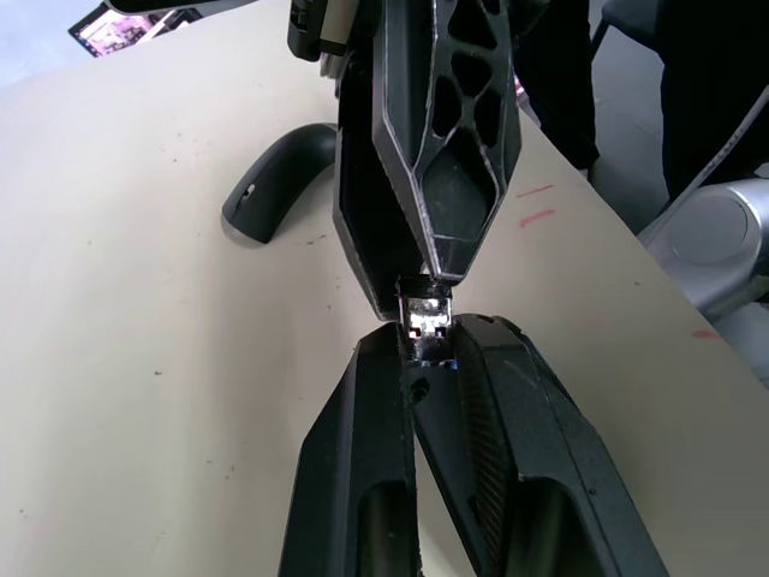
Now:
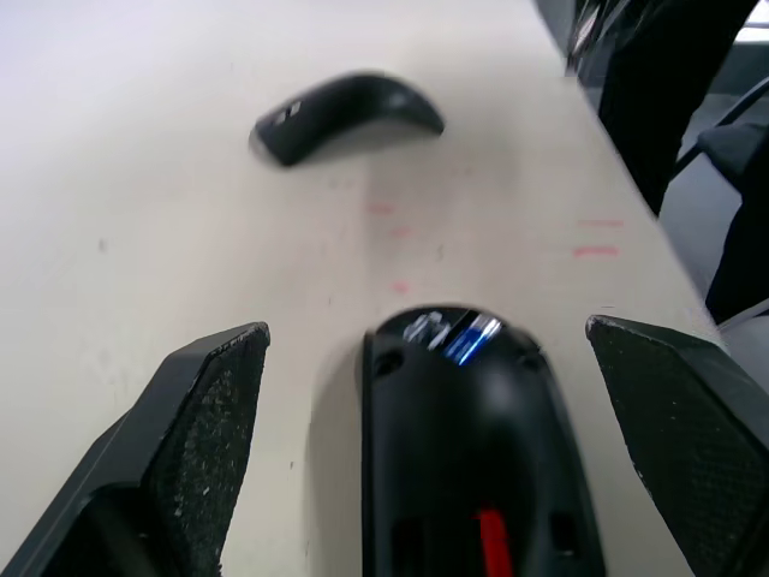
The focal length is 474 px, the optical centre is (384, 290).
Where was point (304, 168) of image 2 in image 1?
[280, 237]
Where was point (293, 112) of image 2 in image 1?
[251, 193]
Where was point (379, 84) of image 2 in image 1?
[309, 138]
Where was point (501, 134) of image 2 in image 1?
hidden
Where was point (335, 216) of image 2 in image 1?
[324, 272]
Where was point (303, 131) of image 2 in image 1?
[266, 208]
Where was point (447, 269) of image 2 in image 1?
hidden
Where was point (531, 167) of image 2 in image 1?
hidden
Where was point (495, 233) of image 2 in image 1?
hidden
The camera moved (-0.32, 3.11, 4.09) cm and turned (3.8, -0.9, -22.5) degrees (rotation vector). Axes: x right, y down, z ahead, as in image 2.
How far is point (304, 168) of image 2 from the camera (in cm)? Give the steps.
Match in image 1: (280, 237)
Lens distortion: small
With the camera's turn undone = (280, 237) rotated by (-3.8, 0.9, 22.5) degrees = (310, 234)
Parallax in y = 234 - 168 = 66 px
Pixels from centre = 234 - 290 = -56 px
Depth = (focal length * move down - pixels from centre * move ahead) / parallax = (474 * 3.11 - (-56) * 4.09) / 66 = (1474.14 - (-229.04)) / 66 = 1703.18 / 66 = 25.8 cm
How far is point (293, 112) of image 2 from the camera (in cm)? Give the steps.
Match in image 1: (251, 193)
Lens distortion: small
With the camera's turn undone = (251, 193) rotated by (-3.8, 0.9, 22.5) degrees = (301, 184)
Parallax in y = 184 - 112 = 72 px
Pixels from centre = 184 - 290 = -106 px
Depth = (focal length * move down - pixels from centre * move ahead) / parallax = (474 * 3.11 - (-106) * 4.09) / 72 = (1474.14 - (-433.54)) / 72 = 1907.68 / 72 = 26.5 cm
